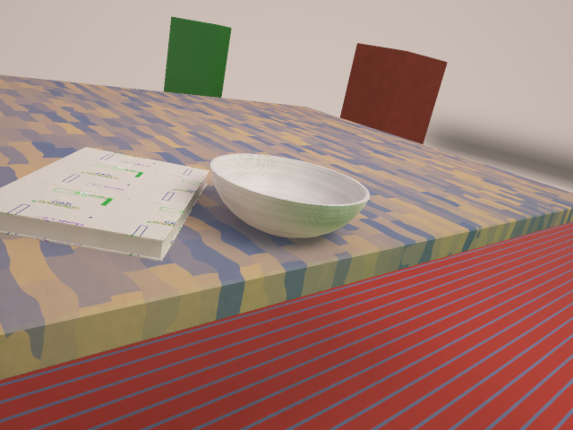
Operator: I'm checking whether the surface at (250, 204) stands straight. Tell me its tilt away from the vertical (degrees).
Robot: 24°
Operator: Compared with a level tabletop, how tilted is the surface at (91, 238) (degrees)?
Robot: 90°
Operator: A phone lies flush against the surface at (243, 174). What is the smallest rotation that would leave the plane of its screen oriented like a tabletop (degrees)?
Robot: 60°
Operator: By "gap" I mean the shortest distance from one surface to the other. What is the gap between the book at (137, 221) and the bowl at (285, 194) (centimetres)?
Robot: 2.0 centimeters
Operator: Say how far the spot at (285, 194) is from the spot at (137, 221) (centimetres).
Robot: 17.5 centimeters
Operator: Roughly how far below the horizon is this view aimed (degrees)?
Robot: 19°
